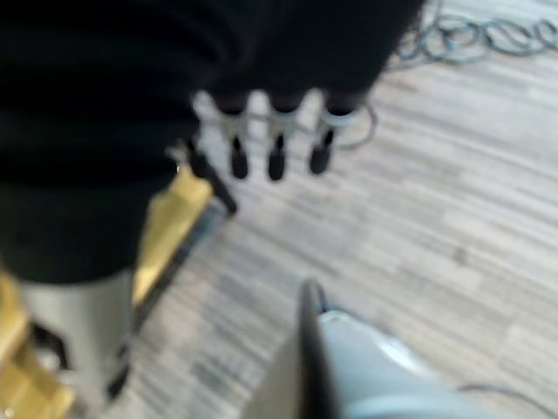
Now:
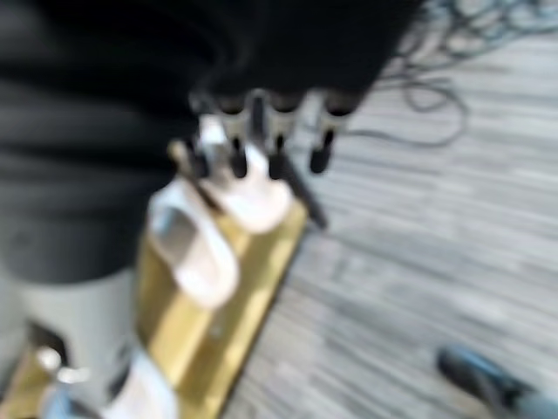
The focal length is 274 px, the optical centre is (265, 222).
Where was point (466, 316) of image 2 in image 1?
[346, 308]
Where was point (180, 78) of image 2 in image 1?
on the gripper
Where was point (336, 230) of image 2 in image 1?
[245, 215]
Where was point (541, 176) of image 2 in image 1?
[425, 189]
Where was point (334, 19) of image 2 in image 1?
on the gripper
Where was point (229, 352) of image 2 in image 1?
hidden
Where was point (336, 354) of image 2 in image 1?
[224, 342]
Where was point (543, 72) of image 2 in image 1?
[443, 96]
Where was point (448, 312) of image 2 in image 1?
[331, 303]
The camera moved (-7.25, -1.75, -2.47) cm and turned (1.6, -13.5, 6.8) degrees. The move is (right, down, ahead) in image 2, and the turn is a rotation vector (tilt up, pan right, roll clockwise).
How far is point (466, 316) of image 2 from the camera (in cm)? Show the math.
Match in image 1: (346, 308)
Lens distortion: small
With the camera's turn undone = (346, 308) rotated by (-1.6, 13.5, -6.8) degrees = (436, 311)
Disparity in x = 436 - 466 = -30 px
Pixels from centre = 436 - 265 = 171 px
Depth = (focal length × move right - pixels from centre × move ahead) / disparity = (274 × (-7.25) - 171 × (-2.47)) / (-30) = (-1986.5 - (-422.37)) / (-30) = -1564.13 / (-30) = 52.1 cm
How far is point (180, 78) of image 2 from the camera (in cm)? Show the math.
Match in image 1: it moves with the camera, so can't triangulate
Depth ≈ 6.2 cm
